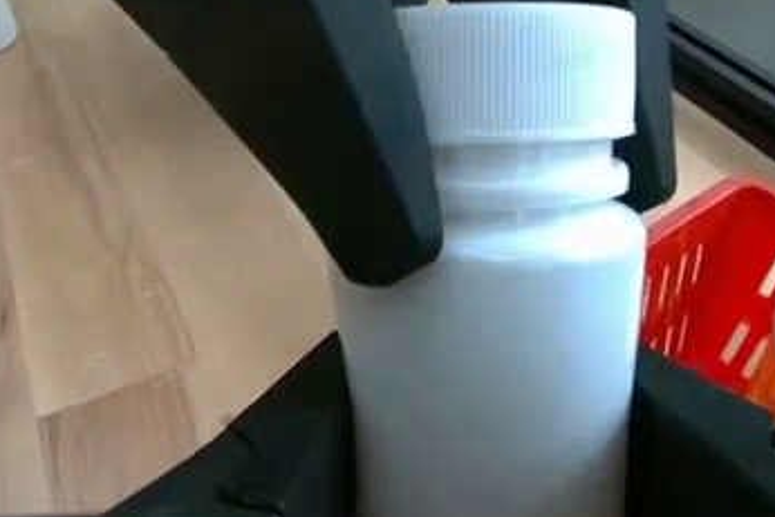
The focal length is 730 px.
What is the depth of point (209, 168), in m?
0.27
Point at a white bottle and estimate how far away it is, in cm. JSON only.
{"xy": [491, 348], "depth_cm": 7.4}
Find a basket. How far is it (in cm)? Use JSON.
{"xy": [740, 238], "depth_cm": 18.7}
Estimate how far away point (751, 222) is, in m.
0.18
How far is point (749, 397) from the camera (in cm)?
15.1
